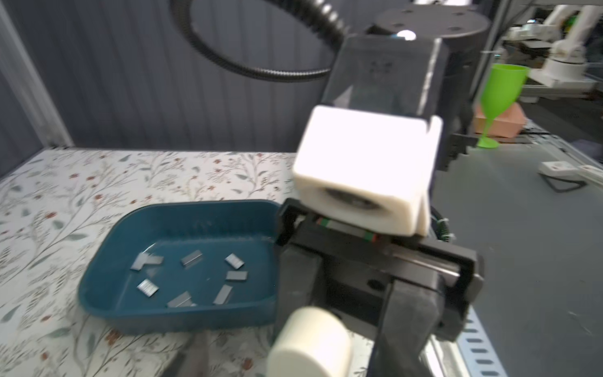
Prompt: Work out which of the staples at x=190, y=257 and the teal tray at x=174, y=323 is closer to the camera.
Response: The teal tray

Prompt: How far from the camera would you say the spot at x=370, y=79 is? Round it. Don't use digits.
Response: Seven centimetres

Prompt: In the actual world, the spot at x=496, y=183 is how far from the teal tray at x=174, y=323? Round it. Don't use digits.
Response: Sixty-two centimetres

Prompt: From the camera's point of view, is the spot at x=418, y=76 more than 2.8 centimetres away? Return a boolean.
Response: True

Prompt: How far is it from the spot at x=418, y=76 over to the staples at x=190, y=257? Round it. Don't use digits.
Response: Forty centimetres

Prompt: Which of the spot at x=140, y=63 or the spot at x=405, y=271 is the shorter distance from the camera?
Response: The spot at x=405, y=271

Prompt: how much behind the spot at x=552, y=299 is the spot at x=496, y=183
Round it. Don't use digits.
Response: Twenty centimetres

Prompt: The spot at x=347, y=113 — depth? Round it. Don't use digits.
Response: Seven centimetres

